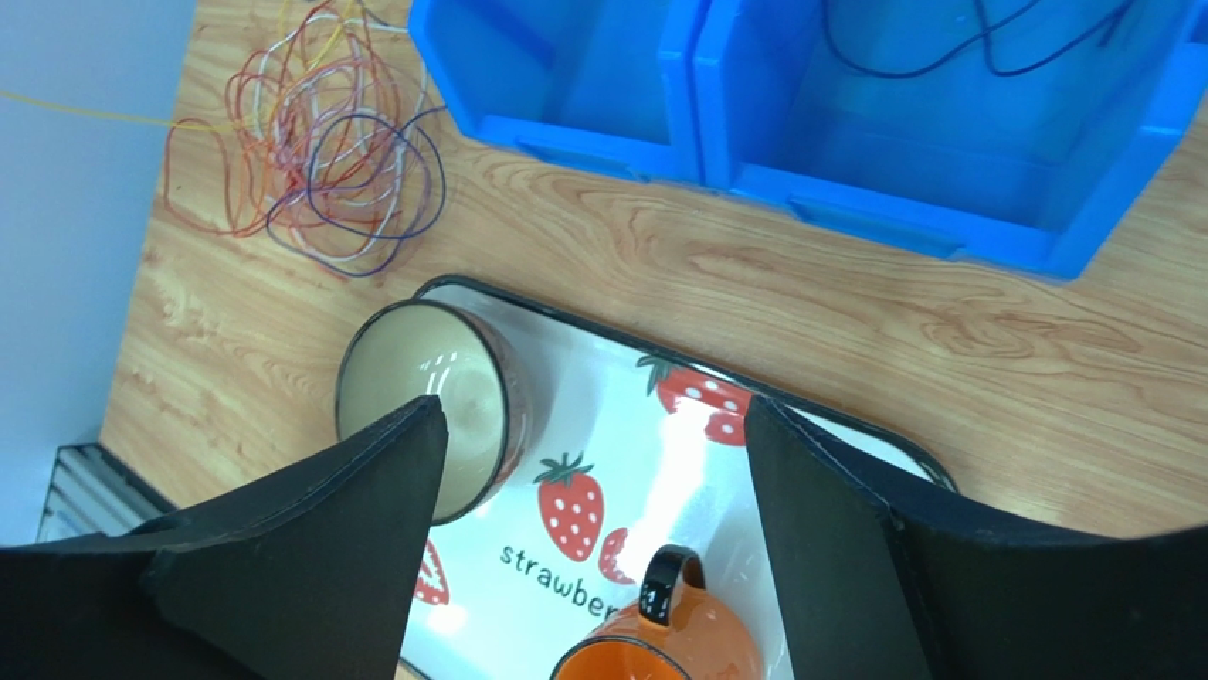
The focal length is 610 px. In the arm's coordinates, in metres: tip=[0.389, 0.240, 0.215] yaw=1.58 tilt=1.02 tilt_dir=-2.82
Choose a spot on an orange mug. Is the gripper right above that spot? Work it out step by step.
Orange mug: pixel (672, 638)
Spot straight below the gripper: (762, 390)
Gap right in the image ≈ -0.032 m
Gap up in the image ≈ -0.115 m
Image right, in the arm's axes = (cos(yaw), sin(yaw)) = (cos(1.58), sin(1.58)) = (-0.009, 1.000)
Image up, in the arm's axes = (-sin(yaw), cos(yaw)) = (-1.000, -0.009)
Move = gap right * image right + gap up * image up = -0.032 * (-0.009, 1.000) + (-0.115) * (-1.000, -0.009) = (0.115, -0.031) m
New position = tip + move = (0.389, 0.240) + (0.115, -0.031) = (0.504, 0.209) m
Distance to move = sqrt(0.115^2 + (-0.031)^2) = 0.119 m
Lined up (within 0.02 m)? 0.119 >= 0.02, so no
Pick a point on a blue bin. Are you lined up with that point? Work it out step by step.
Blue bin: pixel (559, 74)
Spot straight below the gripper: (762, 390)
Gap right in the image ≈ -0.121 m
Gap up in the image ≈ 0.200 m
Image right, in the arm's axes = (cos(yaw), sin(yaw)) = (cos(1.58), sin(1.58)) = (-0.009, 1.000)
Image up, in the arm's axes = (-sin(yaw), cos(yaw)) = (-1.000, -0.009)
Move = gap right * image right + gap up * image up = -0.121 * (-0.009, 1.000) + 0.200 * (-1.000, -0.009) = (-0.199, -0.123) m
New position = tip + move = (0.389, 0.240) + (-0.199, -0.123) = (0.190, 0.117) m
Distance to move = sqrt((-0.199)^2 + (-0.123)^2) = 0.234 m
Lined up (within 0.02 m)? 0.234 >= 0.02, so no
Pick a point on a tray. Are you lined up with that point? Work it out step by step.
Tray: pixel (518, 591)
Spot straight below the gripper: (762, 390)
Gap right in the image ≈ -0.157 m
Gap up in the image ≈ -0.130 m
Image right, in the arm's axes = (cos(yaw), sin(yaw)) = (cos(1.58), sin(1.58)) = (-0.009, 1.000)
Image up, in the arm's axes = (-sin(yaw), cos(yaw)) = (-1.000, -0.009)
Move = gap right * image right + gap up * image up = -0.157 * (-0.009, 1.000) + (-0.130) * (-1.000, -0.009) = (0.131, -0.156) m
New position = tip + move = (0.389, 0.240) + (0.131, -0.156) = (0.520, 0.084) m
Distance to move = sqrt(0.131^2 + (-0.156)^2) = 0.204 m
Lined up (within 0.02 m)? 0.204 >= 0.02, so no
